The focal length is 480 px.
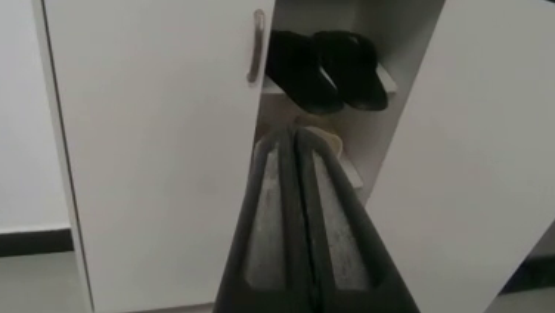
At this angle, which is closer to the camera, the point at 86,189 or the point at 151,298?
the point at 86,189

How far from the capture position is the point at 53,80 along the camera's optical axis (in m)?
0.47

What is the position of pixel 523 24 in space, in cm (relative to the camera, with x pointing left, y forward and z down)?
(-25.9, 52.7, -14.0)

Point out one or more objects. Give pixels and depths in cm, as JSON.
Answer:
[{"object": "shelves", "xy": [388, 81], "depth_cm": 69.1}]

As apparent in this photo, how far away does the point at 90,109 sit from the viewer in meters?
0.50

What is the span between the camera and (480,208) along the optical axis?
651 millimetres

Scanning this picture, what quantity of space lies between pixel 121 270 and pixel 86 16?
39.0 centimetres

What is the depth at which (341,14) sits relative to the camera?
31.83 inches

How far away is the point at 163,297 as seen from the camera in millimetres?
766

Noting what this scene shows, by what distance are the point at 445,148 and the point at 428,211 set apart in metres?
0.11

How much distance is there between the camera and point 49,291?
91.5cm

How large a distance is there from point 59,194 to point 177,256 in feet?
1.10

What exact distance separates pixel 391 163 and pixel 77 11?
0.46m

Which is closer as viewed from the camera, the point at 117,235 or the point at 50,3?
the point at 50,3

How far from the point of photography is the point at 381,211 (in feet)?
2.46

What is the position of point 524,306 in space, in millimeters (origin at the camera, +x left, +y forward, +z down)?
(-547, 1097, 333)

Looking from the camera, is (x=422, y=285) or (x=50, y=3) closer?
(x=50, y=3)

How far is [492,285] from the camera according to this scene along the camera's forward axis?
68.8 cm
